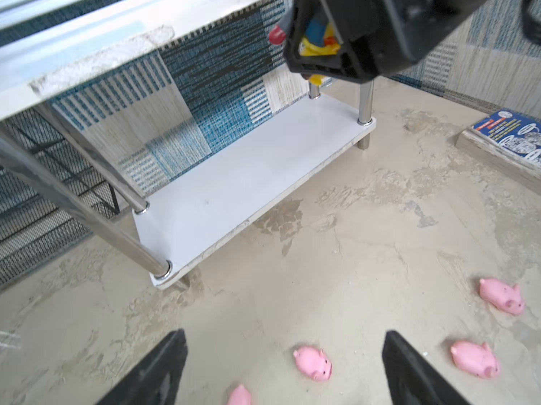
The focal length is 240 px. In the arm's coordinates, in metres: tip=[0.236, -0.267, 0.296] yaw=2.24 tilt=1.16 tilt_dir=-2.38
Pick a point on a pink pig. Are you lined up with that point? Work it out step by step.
Pink pig: pixel (313, 363)
Where the gripper would land if lowered vertically: (327, 369)
Offset right in the picture ≈ -0.017 m
Offset up in the picture ≈ 0.006 m
Picture right, in the arm's axes = (cos(yaw), sin(yaw)) = (cos(2.24), sin(2.24)) = (-0.620, 0.784)
Picture up, in the arm's axes = (-sin(yaw), cos(yaw)) = (-0.784, -0.620)
Move = offset right × picture right + offset up × picture up = -0.017 × (-0.620, 0.784) + 0.006 × (-0.784, -0.620) = (0.006, -0.017) m
Target = tip + move = (0.236, -0.267) + (0.006, -0.017) = (0.242, -0.284) m
Length of the move = √(0.006² + (-0.017)²) = 0.018 m
Lined up (within 0.02 m)? 0.018 < 0.02, so yes
